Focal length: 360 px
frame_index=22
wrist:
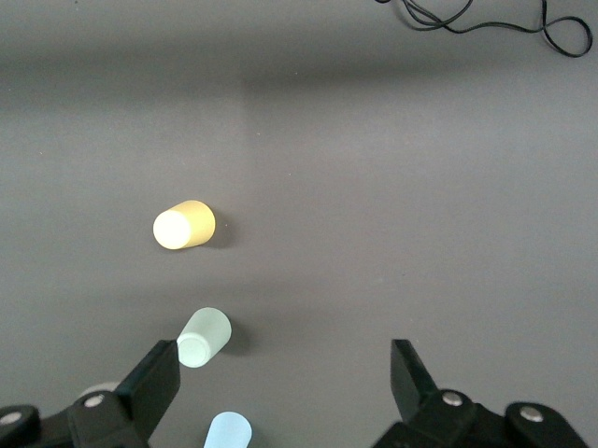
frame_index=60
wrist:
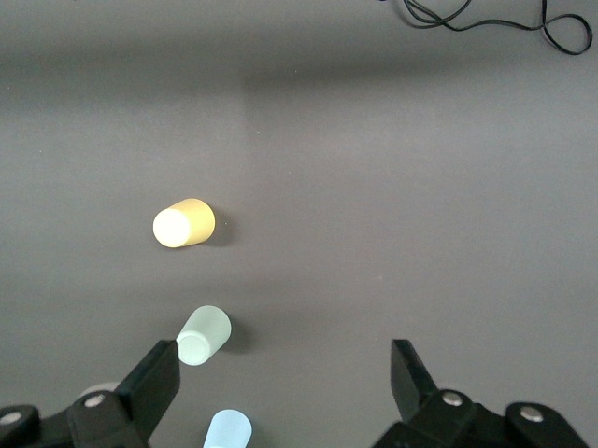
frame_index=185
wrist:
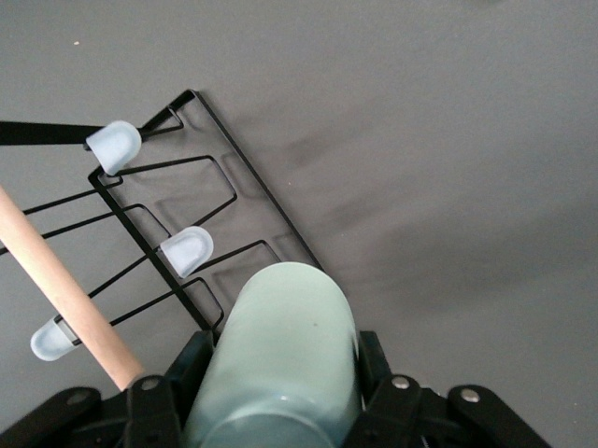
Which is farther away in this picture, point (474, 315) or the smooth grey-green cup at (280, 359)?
point (474, 315)

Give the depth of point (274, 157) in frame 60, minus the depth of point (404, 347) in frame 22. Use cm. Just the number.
44.0

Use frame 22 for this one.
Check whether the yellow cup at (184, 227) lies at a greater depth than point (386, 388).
no

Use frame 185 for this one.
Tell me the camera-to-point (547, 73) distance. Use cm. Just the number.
28.1

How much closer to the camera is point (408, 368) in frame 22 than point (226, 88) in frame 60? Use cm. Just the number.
44.3

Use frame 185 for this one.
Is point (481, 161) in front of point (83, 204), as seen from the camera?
yes

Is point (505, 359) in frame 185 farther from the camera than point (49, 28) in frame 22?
no

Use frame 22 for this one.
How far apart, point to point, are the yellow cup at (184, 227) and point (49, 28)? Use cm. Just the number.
39.9

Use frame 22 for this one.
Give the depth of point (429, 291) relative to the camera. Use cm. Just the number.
59.0

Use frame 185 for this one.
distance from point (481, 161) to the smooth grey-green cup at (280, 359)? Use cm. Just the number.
26.3

